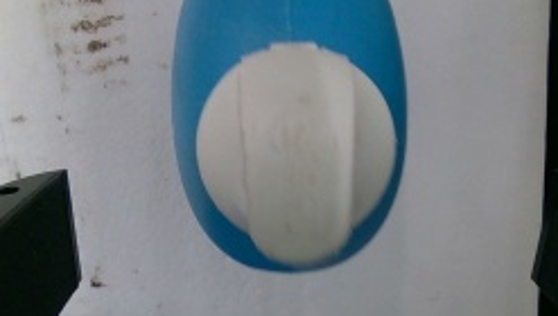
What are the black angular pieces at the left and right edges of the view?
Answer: The gripper's fingers
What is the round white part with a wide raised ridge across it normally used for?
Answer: It is normally gripped and turned by hand.
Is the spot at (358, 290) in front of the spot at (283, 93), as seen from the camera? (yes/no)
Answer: no
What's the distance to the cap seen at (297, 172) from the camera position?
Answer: 0.085 m
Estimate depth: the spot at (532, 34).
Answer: 0.262 m
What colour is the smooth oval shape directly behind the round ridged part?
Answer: Blue
